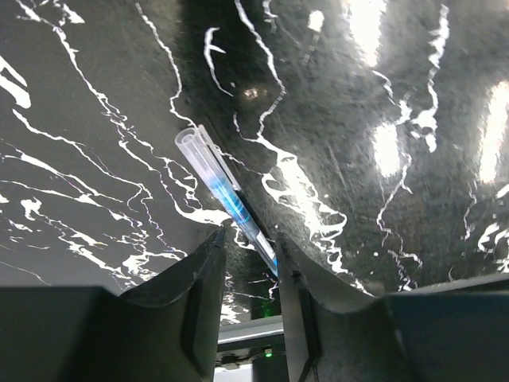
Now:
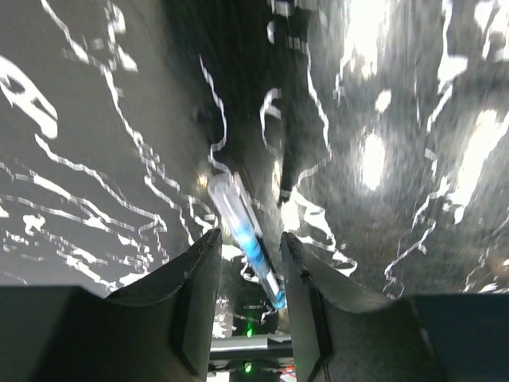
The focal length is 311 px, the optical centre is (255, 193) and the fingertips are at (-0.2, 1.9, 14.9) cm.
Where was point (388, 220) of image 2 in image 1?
[362, 159]
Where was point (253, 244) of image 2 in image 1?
[234, 199]
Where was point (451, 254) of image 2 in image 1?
[438, 191]
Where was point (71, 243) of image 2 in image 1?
[70, 226]
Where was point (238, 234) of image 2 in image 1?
[216, 188]
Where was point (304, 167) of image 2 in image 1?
[262, 108]
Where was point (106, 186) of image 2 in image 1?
[87, 157]
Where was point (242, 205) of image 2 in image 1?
[212, 157]
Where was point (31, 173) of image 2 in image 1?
[18, 152]
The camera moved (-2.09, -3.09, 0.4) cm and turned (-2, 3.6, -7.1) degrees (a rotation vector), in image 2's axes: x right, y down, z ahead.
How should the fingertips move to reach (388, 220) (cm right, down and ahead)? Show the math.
Match in image 1: (362, 159)
Lens distortion: small
Without the rotation = (362, 159) rotated by (2, -3.6, 7.1) degrees = (345, 161)
Disparity in y = 161 − 220 = -59 px
Pixels from centre = 161 − 193 = -32 px
Depth = (focal length × move down − pixels from centre × move ahead) / disparity = (311 × (-3.09) − (-32) × 0.4) / (-59) = (-960.99 − (-12.8)) / (-59) = -948.19 / (-59) = 16.1 cm
Right of the camera = (x − centre x) × depth / focal length = (388 − 255) × 16.1 / 311 = 6.9 cm
Down from the camera = (y − centre y) × depth / focal length = (220 − 193) × 16.1 / 311 = 1.4 cm
From the fingertips = (right, down, depth) − fingertips = (6.9, 1.4, 16.1) − (-0.2, 1.9, 14.9) = (7.1, -0.5, 1.2) cm
Is that point where the fingertips would close? no
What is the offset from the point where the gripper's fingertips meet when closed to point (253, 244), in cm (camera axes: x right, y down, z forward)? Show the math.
Match in image 1: (234, 199)
Lens distortion: small
Without the rotation = (234, 199) rotated by (2, -3.6, 7.1) degrees = (214, 184)
Disparity in y = 184 − 244 = -60 px
Pixels from centre = 184 − 193 = -9 px
Depth = (focal length × move down − pixels from centre × move ahead) / disparity = (311 × (-3.09) − (-9) × 0.4) / (-60) = (-960.99 − (-3.6)) / (-60) = -957.39 / (-60) = 16.0 cm
Right of the camera = (x − centre x) × depth / focal length = (253 − 255) × 16.0 / 311 = -0.1 cm
Down from the camera = (y − centre y) × depth / focal length = (244 − 193) × 16.0 / 311 = 2.6 cm
From the fingertips = (right, down, depth) − fingertips = (-0.1, 2.6, 16.0) − (-0.2, 1.9, 14.9) = (0.1, 0.7, 1.1) cm
Is that point where the fingertips would close? maybe
